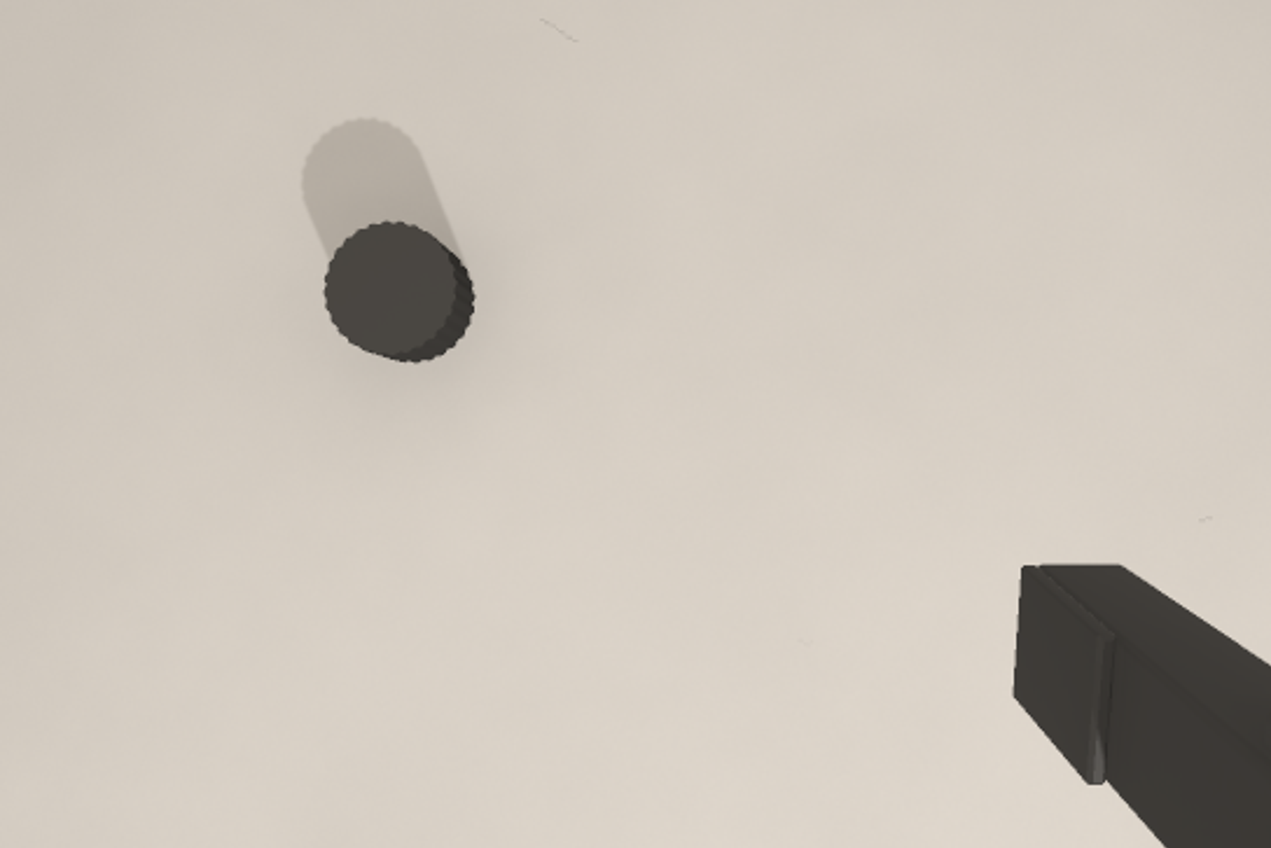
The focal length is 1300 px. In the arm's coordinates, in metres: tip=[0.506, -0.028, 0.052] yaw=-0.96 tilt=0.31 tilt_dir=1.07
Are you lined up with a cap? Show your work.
Cap: at (398, 293)
Where the gripper would land: (584, 552)
Offset right in the picture ≈ -0.031 m
Offset up in the picture ≈ 0.046 m
Picture right, in the arm's axes = (cos(yaw), sin(yaw)) = (cos(-0.96), sin(-0.96)) = (0.574, -0.819)
Picture up, in the arm's axes = (-sin(yaw), cos(yaw)) = (0.819, 0.574)
Move = offset right × picture right + offset up × picture up = -0.031 × (0.574, -0.819) + 0.046 × (0.819, 0.574) = (0.020, 0.052) m
Goal = tip + move = (0.506, -0.028) + (0.020, 0.052) = (0.526, 0.024) m
Length of the move = √(0.020² + 0.052²) = 0.056 m
Lined up (within 0.02 m)? 0.056 ≥ 0.02, so no
